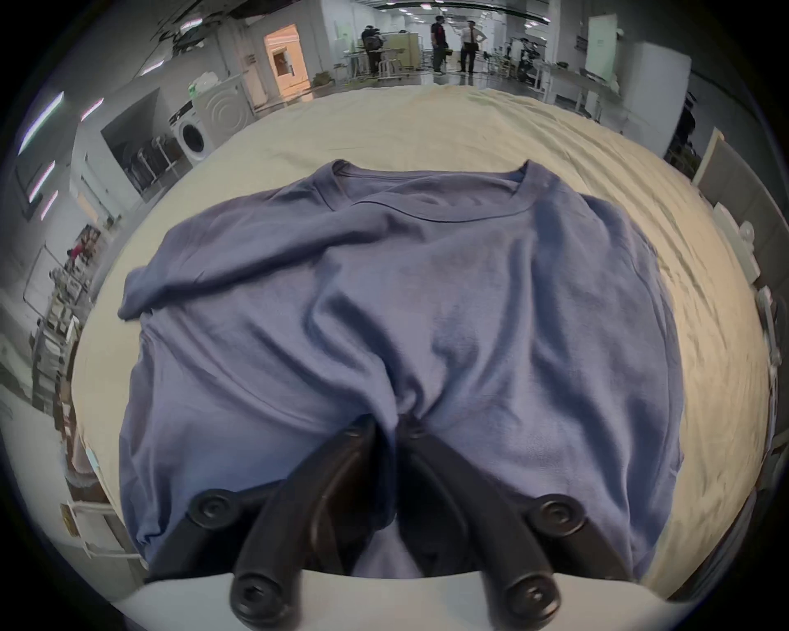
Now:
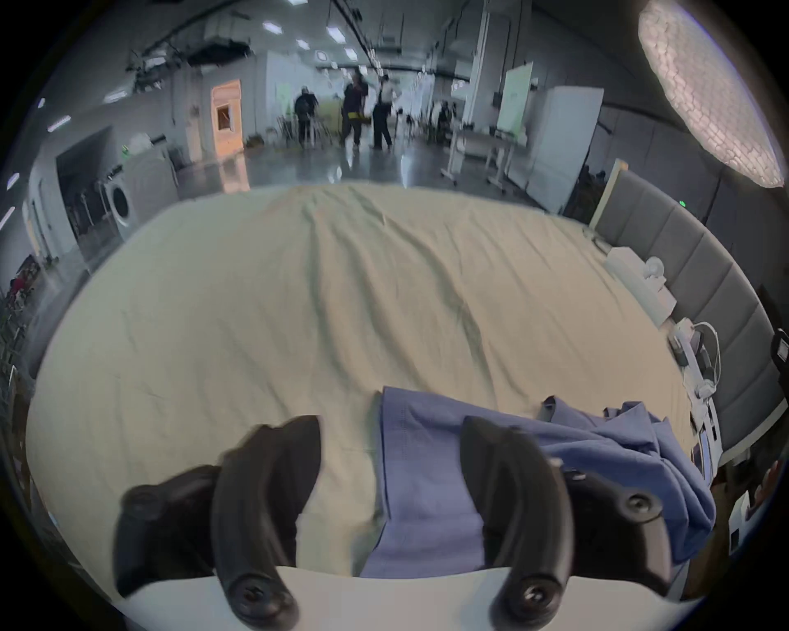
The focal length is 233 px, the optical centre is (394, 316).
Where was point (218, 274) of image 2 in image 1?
[431, 118]
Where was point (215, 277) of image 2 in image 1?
[428, 119]
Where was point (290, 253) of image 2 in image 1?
[502, 118]
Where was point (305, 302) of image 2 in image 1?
[553, 149]
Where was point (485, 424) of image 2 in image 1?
on the gripper
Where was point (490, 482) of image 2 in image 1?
on the gripper
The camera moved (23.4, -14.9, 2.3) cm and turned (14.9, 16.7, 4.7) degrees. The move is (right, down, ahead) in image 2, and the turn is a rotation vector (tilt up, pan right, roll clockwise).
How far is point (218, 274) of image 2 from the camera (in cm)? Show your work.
In image 1: (431, 118)
Lens distortion: too large to triangulate
Estimated depth ≈ 30.8 cm
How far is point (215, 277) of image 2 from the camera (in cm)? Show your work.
In image 1: (428, 119)
Lens distortion: too large to triangulate
Estimated depth ≈ 30.3 cm
